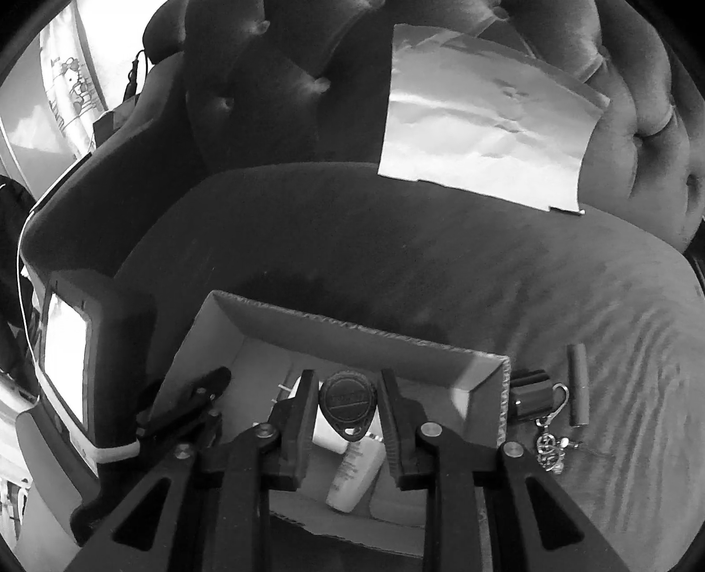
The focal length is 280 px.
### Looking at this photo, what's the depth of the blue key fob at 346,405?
11.1 cm

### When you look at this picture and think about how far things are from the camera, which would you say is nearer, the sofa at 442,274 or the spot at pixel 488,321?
the spot at pixel 488,321

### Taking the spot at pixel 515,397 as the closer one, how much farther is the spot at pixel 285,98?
21.8 cm

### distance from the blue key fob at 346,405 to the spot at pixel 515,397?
12.7 cm

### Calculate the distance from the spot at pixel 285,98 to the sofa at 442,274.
38.0 cm

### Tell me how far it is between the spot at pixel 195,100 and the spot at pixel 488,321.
62.0 cm

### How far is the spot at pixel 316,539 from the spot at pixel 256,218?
36.6 cm

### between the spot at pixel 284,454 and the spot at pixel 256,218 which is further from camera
the spot at pixel 256,218

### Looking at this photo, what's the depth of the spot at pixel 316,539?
13.5 cm

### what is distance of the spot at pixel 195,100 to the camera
39.2 cm

